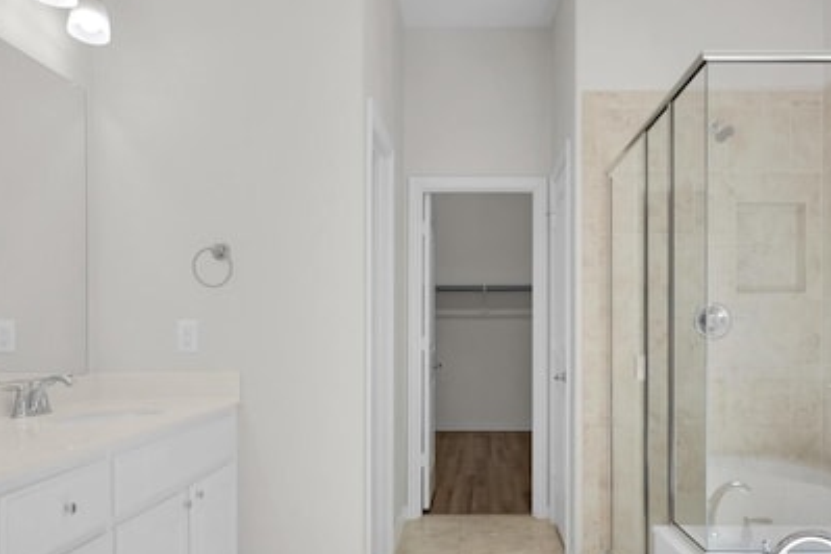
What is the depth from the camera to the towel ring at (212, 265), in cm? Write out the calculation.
Edges: (214, 242), (214, 289)
True span across the line of sight ≈ 17.5 cm
Span in pixels = 289 - 242 = 47 px
Focal length ≈ 700 px
Distance from the camera = focal length × true span / span in pixels = 700 × 17.5 / 47 = 260.6 cm
